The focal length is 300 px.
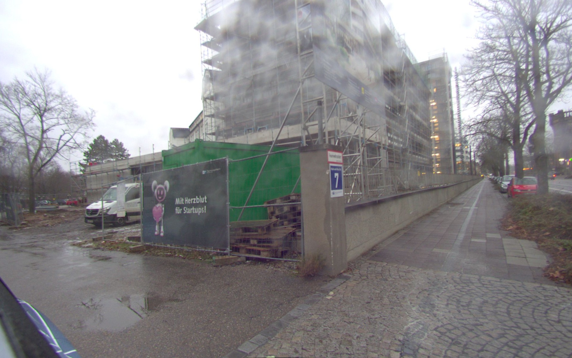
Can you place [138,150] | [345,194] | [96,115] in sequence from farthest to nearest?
[138,150]
[96,115]
[345,194]

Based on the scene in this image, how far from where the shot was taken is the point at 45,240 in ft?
38.6

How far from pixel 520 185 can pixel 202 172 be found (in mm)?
20445

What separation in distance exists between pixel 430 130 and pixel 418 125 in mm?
9201

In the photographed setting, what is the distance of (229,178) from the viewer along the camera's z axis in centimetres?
581

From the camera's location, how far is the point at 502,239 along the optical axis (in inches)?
262

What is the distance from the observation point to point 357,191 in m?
5.88

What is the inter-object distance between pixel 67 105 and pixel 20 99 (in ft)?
10.8

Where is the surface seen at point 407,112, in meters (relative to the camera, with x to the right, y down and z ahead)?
(19.93, -10.01, 46.86)

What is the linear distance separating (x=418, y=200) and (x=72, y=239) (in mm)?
13100

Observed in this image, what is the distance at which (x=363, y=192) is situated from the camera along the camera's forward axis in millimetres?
6155

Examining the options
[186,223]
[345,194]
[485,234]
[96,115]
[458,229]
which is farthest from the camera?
[96,115]

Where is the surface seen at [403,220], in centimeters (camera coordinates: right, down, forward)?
(342, 117, 831)

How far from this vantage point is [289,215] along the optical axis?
24.1 feet

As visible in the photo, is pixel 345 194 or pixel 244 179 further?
pixel 244 179

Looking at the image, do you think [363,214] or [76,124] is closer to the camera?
[363,214]

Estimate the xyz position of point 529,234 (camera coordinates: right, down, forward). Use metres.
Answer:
(5.70, 1.26, 6.83)

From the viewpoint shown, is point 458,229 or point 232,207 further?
point 458,229

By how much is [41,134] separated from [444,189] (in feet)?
99.0

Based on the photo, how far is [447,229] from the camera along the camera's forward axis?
801cm

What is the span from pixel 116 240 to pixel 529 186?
22012 mm

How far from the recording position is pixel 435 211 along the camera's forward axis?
12.8 meters

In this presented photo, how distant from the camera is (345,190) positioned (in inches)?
184
